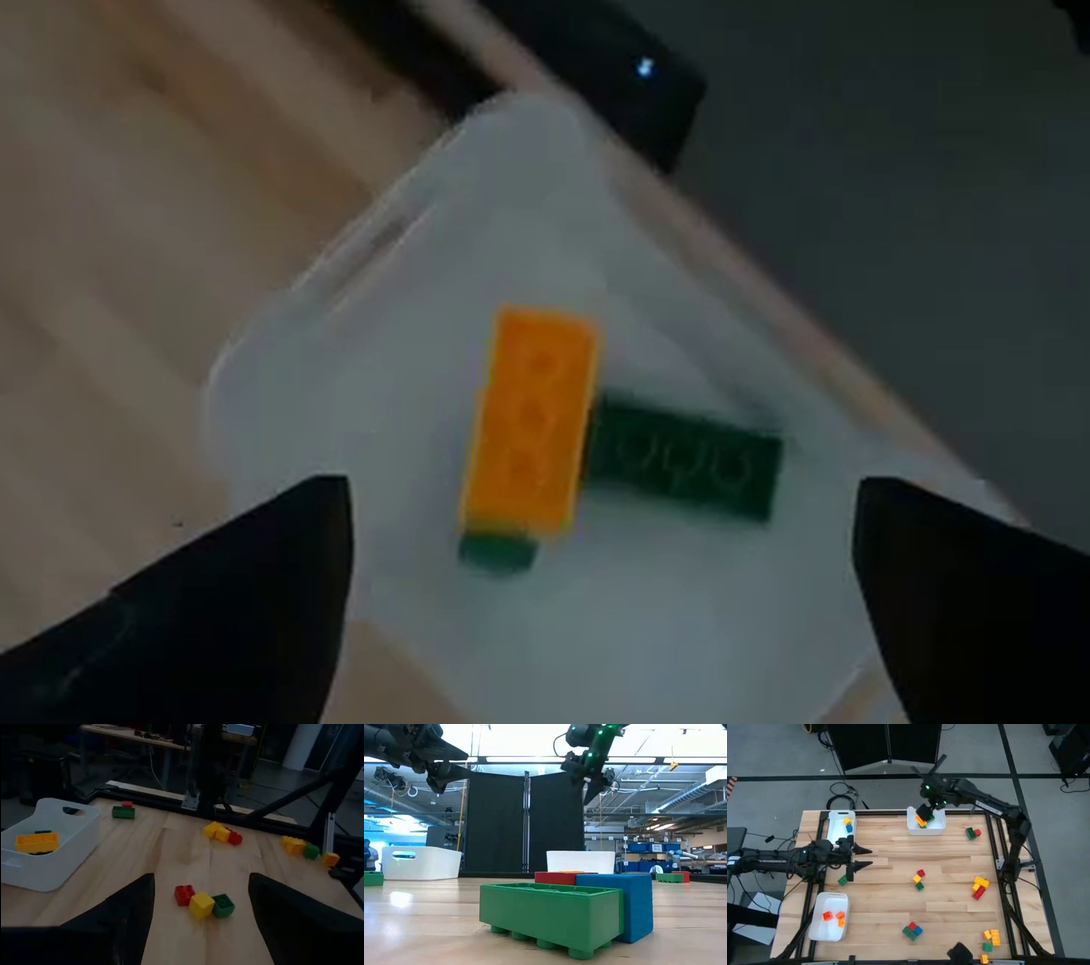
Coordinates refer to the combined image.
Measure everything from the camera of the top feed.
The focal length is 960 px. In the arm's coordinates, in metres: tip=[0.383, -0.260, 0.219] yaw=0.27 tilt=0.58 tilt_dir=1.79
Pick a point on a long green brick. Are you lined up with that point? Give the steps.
Long green brick: at (685, 461)
Going straight down, the gripper lands at: (537, 547)
Error right in the image ~ 0.049 m
Error up in the image ~ 0.029 m
Image right, in the arm's axes = (cos(yaw), sin(yaw)) = (cos(0.27), sin(0.27)) = (0.964, 0.267)
Image up, in the arm's axes = (-sin(yaw), cos(yaw)) = (-0.267, 0.964)
Move = error right * image right + error up * image up = 0.049 * (0.964, 0.267) + 0.029 * (-0.267, 0.964) = (0.039, 0.041) m
New position = tip + move = (0.383, -0.260) + (0.039, 0.041) = (0.422, -0.219) m
Length of the move = sqrt(0.039**2 + 0.041**2) = 0.057 m
Lined up (within 0.02 m)? 0.057 >= 0.02, so no
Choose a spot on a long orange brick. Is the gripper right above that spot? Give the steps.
Long orange brick: at (532, 422)
Going straight down, the gripper lands at: (537, 547)
Error right in the image ~ -0.003 m
Error up in the image ~ 0.036 m
Image right, in the arm's axes = (cos(yaw), sin(yaw)) = (cos(0.27), sin(0.27)) = (0.964, 0.267)
Image up, in the arm's axes = (-sin(yaw), cos(yaw)) = (-0.267, 0.964)
Move = error right * image right + error up * image up = -0.003 * (0.964, 0.267) + 0.036 * (-0.267, 0.964) = (-0.013, 0.034) m
New position = tip + move = (0.383, -0.260) + (-0.013, 0.034) = (0.370, -0.226) m
Length of the move = sqrt((-0.013)**2 + 0.034**2) = 0.036 m
Lined up (within 0.02 m)? 0.036 >= 0.02, so no
